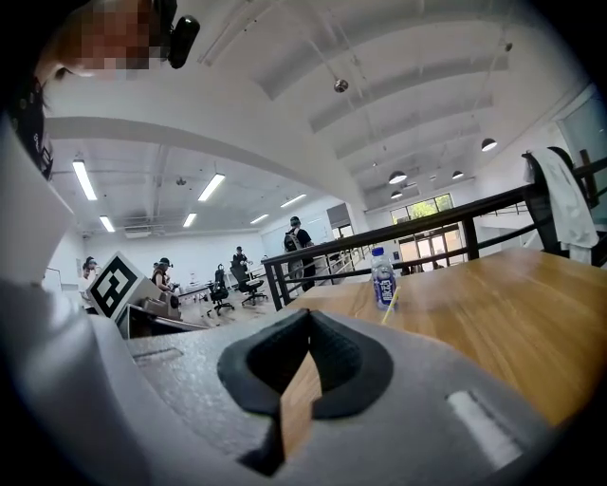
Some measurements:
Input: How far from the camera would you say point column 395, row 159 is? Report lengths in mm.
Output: ~4226 mm
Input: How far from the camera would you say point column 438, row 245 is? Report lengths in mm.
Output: ~5028 mm
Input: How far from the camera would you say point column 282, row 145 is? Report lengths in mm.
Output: ~1912 mm
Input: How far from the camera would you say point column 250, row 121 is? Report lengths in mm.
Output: ~1442 mm
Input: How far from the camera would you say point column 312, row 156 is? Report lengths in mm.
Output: ~2706 mm
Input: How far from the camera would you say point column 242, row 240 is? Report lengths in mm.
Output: ~6054 mm
